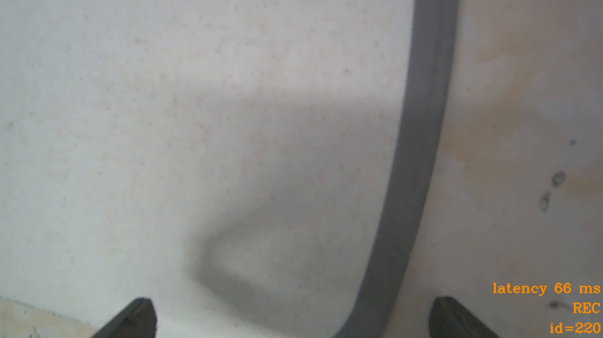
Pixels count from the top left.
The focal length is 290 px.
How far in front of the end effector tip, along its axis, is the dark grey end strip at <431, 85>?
1.6 centimeters
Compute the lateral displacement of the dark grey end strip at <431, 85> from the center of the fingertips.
right by 3.8 centimeters
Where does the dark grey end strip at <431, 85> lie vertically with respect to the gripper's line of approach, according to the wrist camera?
up by 6.2 centimeters
